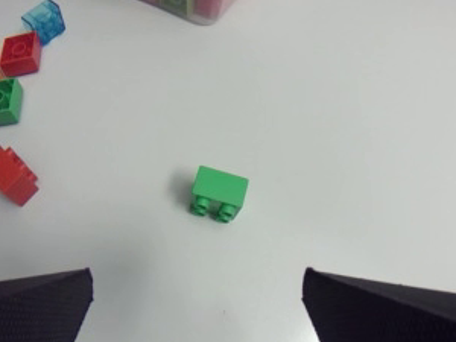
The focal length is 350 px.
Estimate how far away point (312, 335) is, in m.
0.21
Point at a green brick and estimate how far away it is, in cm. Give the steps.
Position in the image: (219, 192)
Endpoints: (192, 188), (243, 203)
Size in the image = sqrt((243 - 192)**2 + (203 - 188)**2) = 53 px
Real size ~ 3.2 cm
Distance = focal length * real size / size in the image = 350 * 3.2 / 53 = 21.1 cm
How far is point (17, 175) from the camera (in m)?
0.20
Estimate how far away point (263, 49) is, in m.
0.29
